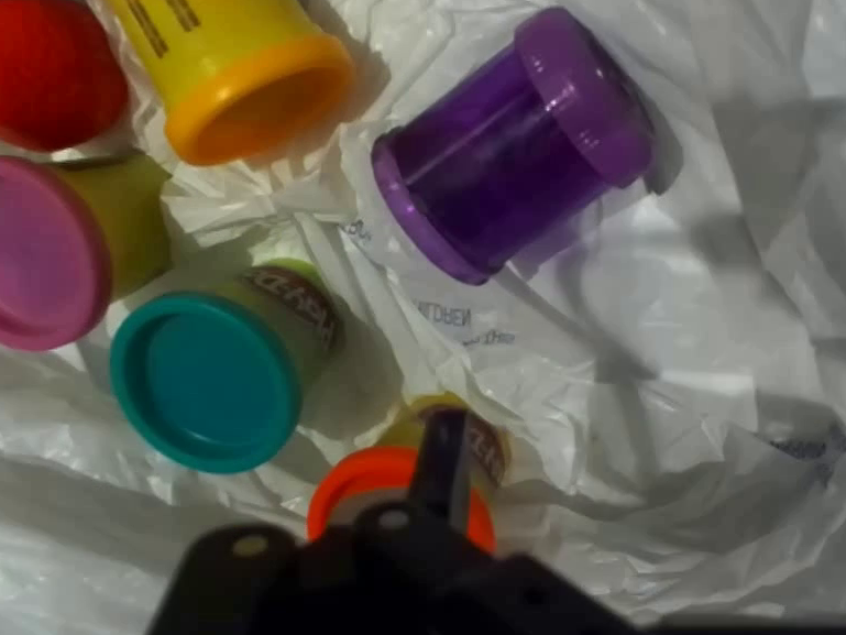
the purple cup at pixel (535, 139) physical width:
4.1 centimeters
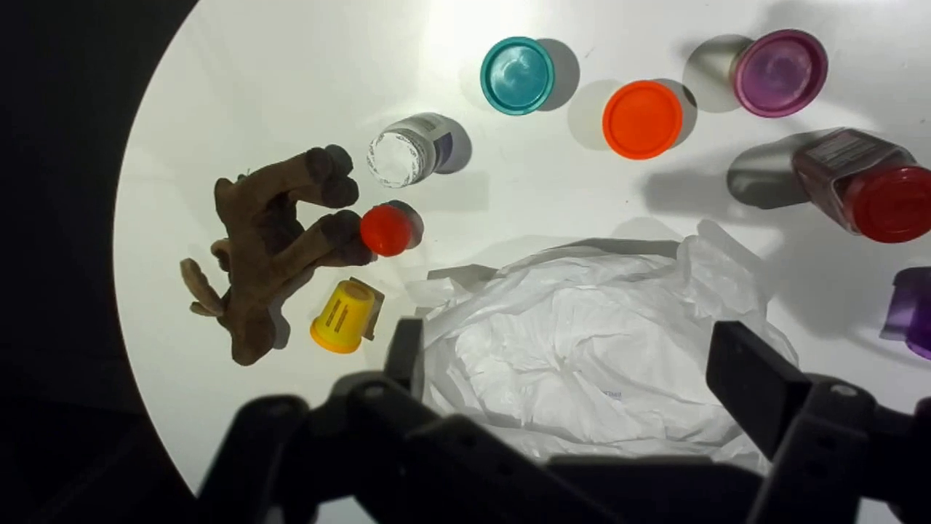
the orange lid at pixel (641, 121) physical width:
5.0 centimeters
